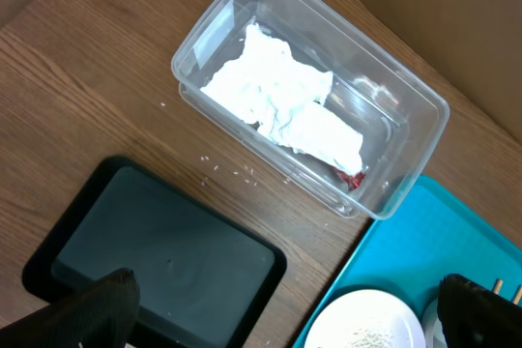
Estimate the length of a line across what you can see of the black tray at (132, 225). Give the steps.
Physical size ≈ 28.6 cm
Edges: (63, 216), (253, 326)
Size in the image = √((253 - 63)² + (326 - 216)²) = 220 px
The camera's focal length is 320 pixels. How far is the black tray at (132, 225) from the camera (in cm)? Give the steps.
Distance from the camera = focal length × physical size / size in the image = 320 × 28.6 / 220 = 41.6 cm
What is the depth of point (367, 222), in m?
0.486
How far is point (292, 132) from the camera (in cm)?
42.6
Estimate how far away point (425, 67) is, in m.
0.533
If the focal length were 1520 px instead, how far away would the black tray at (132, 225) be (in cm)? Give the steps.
Distance from the camera = focal length × physical size / size in the image = 1520 × 28.6 / 220 = 197.6 cm
